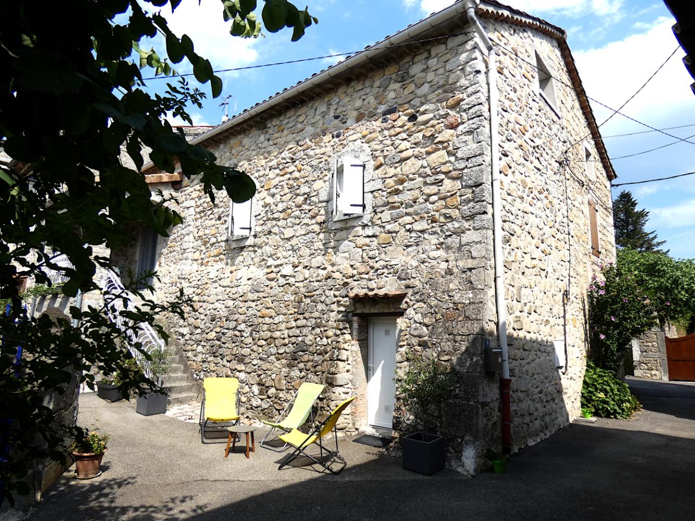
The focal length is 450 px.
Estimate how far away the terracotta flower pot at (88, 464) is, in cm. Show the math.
Edges: (73, 454), (103, 454)
Actual size ≈ 29.2 cm
Apparent size = 103 - 73 = 30 px
Distance from the camera = focal length × actual size / apparent size = 450 × 29.2 / 30 = 438.0 cm
